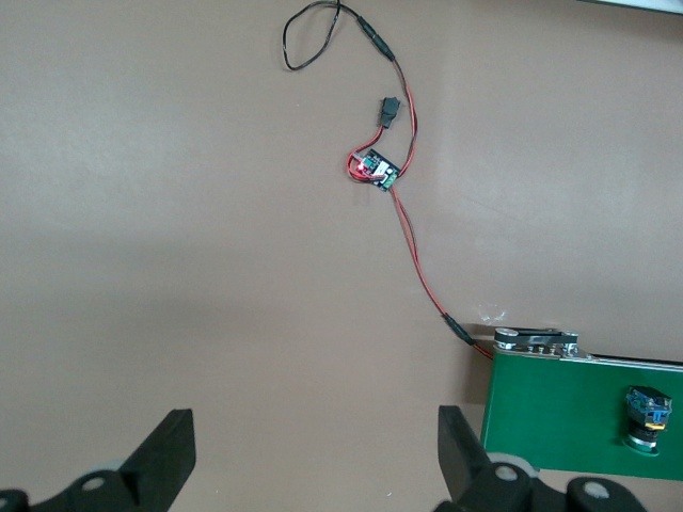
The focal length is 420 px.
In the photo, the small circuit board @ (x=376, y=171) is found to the right of the gripper.
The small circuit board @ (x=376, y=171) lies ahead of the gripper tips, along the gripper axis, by 39 centimeters.
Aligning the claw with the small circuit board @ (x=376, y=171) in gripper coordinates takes 5 centimeters right and 14 centimeters up.
